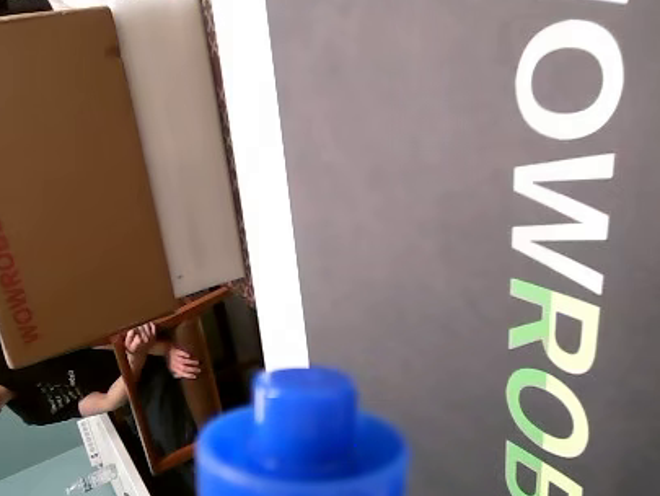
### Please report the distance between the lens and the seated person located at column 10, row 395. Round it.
182 cm

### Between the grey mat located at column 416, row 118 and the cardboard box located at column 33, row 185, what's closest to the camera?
The grey mat

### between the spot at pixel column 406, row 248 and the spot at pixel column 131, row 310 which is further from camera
The spot at pixel column 131, row 310

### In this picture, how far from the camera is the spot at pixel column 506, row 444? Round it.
27 cm

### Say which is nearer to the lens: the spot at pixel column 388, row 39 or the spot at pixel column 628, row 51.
The spot at pixel column 628, row 51

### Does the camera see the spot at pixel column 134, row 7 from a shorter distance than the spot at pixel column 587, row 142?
Nope

